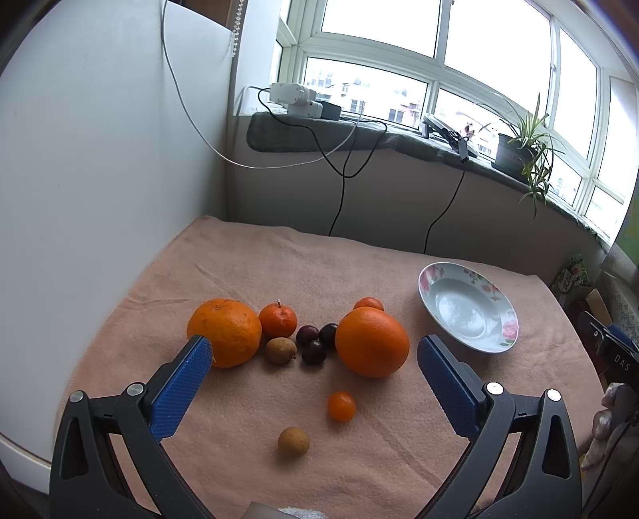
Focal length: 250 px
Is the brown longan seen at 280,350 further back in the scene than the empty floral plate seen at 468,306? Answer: no
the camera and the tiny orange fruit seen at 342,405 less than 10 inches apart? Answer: yes
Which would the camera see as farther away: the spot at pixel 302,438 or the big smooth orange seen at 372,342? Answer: The big smooth orange seen at 372,342 is the farther one.
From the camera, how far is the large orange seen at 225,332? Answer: Close to 7.5 inches.
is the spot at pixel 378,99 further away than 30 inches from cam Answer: yes
